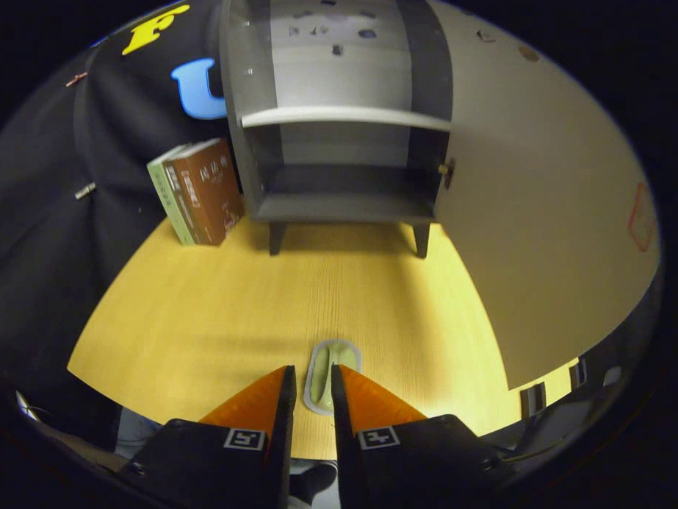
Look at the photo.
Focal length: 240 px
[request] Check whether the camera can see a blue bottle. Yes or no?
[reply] No.
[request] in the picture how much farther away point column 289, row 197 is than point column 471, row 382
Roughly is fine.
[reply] 16 centimeters.
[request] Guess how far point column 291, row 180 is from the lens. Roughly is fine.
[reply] 52 centimeters.
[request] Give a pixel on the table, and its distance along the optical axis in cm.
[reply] column 220, row 309, 39 centimeters
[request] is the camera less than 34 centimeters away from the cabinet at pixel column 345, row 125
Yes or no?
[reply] No.
